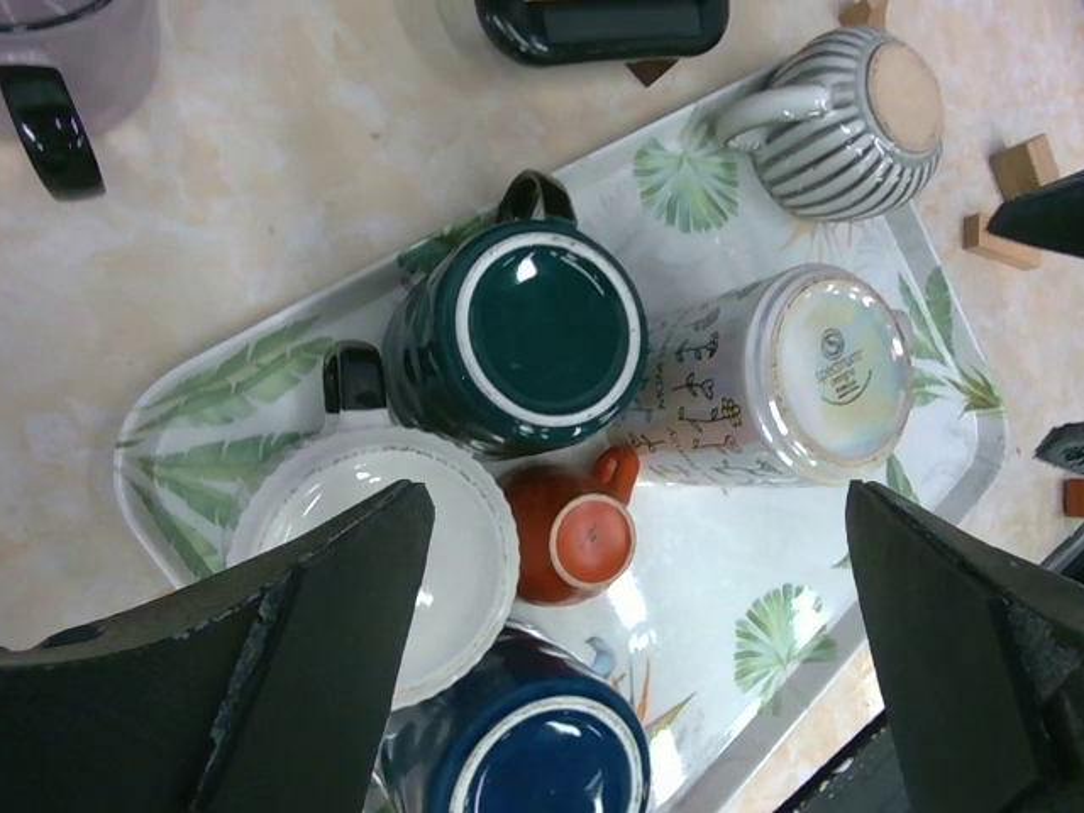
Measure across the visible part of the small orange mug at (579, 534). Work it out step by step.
Physical span ≈ 5.2 cm
Edges: (569, 470), (590, 597)
Span in the image = √((590 - 569)² + (597 - 470)²) = 129 px
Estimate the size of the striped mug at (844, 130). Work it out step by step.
Physical span ≈ 9.8 cm
Edges: (788, 59), (903, 204)
Span in the image = √((903 - 788)² + (204 - 59)²) = 185 px
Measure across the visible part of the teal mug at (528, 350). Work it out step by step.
Physical span ≈ 7.9 cm
Edges: (438, 265), (606, 423)
Span in the image = √((606 - 438)² + (423 - 265)²) = 231 px
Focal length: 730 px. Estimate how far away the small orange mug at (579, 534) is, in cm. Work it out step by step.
Depth = focal length · physical span / span in the image = 730 · 5.2 / 129 = 29.4 cm
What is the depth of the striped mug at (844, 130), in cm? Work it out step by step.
Depth = focal length · physical span / span in the image = 730 · 9.8 / 185 = 38.7 cm
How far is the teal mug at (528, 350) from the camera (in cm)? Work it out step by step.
Depth = focal length · physical span / span in the image = 730 · 7.9 / 231 = 25.0 cm
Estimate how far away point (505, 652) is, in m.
0.271
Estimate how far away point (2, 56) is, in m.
0.196
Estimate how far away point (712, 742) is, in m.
0.379
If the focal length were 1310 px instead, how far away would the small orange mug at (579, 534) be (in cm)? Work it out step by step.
Depth = focal length · physical span / span in the image = 1310 · 5.2 / 129 = 52.8 cm
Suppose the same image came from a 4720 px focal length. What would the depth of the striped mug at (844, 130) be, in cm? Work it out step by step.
Depth = focal length · physical span / span in the image = 4720 · 9.8 / 185 = 250.0 cm
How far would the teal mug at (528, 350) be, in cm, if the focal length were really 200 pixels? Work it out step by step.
Depth = focal length · physical span / span in the image = 200 · 7.9 / 231 = 6.8 cm
